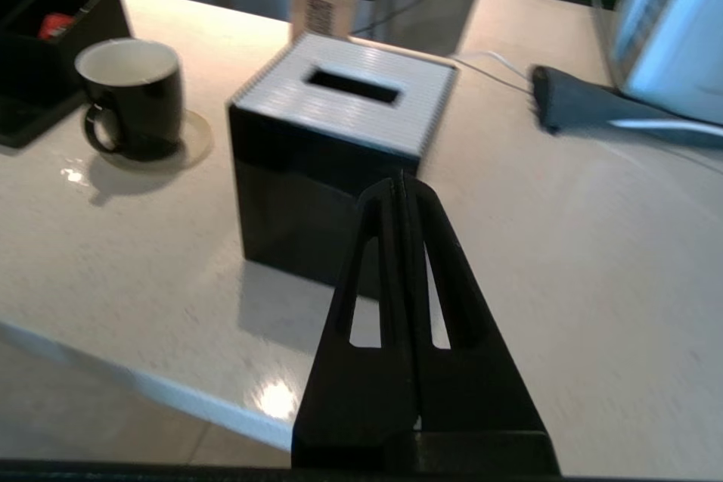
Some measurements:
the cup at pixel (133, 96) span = 12 cm
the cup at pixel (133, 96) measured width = 8 cm
